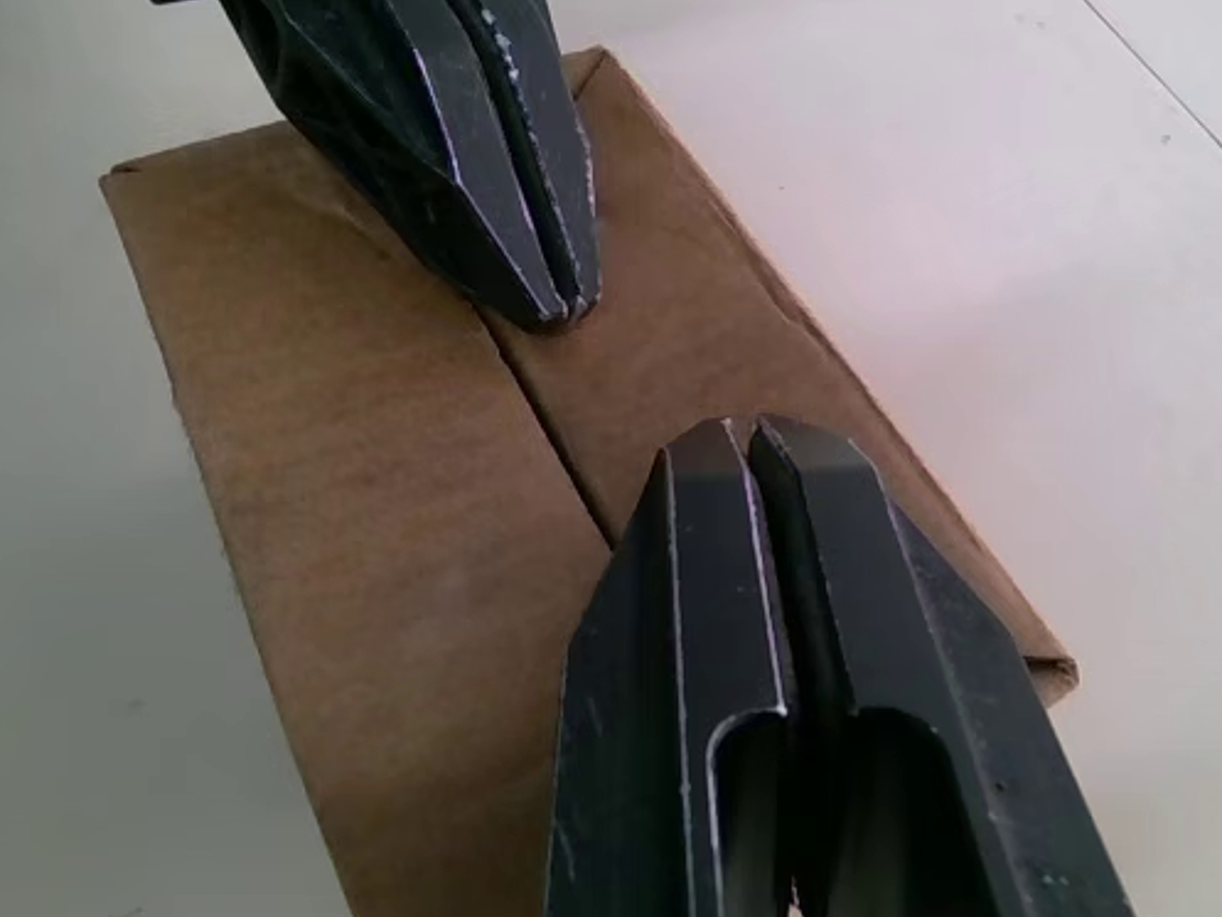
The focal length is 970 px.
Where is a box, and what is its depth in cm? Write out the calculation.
Location: (421, 470)
Edge pixels: (240, 586), (846, 369)
Span in pixels = √((846 − 240)² + (586 − 369)²) = 644 px
True span ≈ 7.0 cm
Depth = focal length × true span / span in pixels = 970 × 7.0 / 644 = 10.5 cm
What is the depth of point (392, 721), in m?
0.088
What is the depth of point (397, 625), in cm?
9.4
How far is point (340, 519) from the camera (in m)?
0.100
